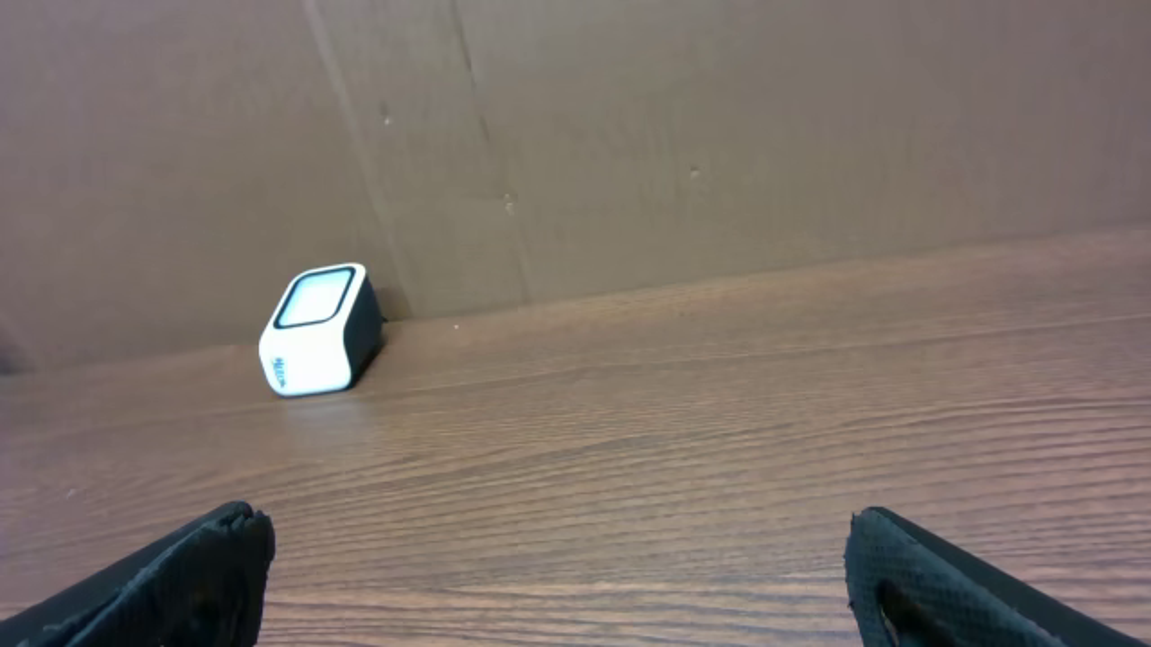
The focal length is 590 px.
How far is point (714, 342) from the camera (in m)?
0.498
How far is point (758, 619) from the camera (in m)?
0.269
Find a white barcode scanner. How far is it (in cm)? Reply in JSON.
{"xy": [321, 340], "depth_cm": 54.3}
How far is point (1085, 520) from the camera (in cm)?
27.8
